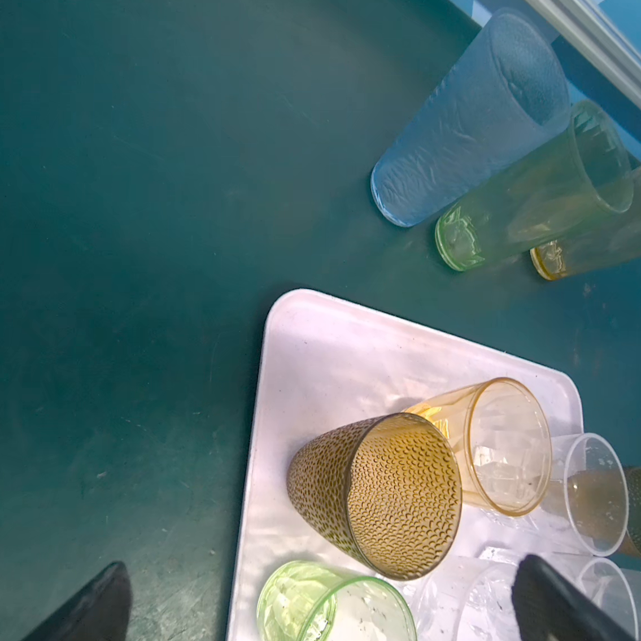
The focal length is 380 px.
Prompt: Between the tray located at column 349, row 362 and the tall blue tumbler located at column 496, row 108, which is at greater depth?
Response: the tray

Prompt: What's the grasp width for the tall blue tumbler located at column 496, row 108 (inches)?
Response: about 2.9in

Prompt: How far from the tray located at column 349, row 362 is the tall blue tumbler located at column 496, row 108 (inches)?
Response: about 7.3in

